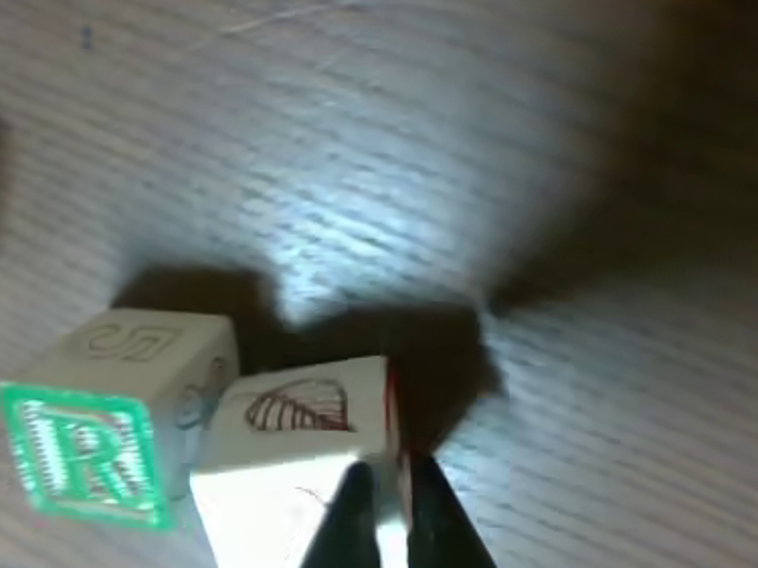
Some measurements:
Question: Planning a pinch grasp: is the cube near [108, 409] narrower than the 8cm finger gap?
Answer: Yes

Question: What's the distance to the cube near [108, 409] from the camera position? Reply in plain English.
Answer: The distance from the camera to the cube near [108, 409] is 10.6cm.

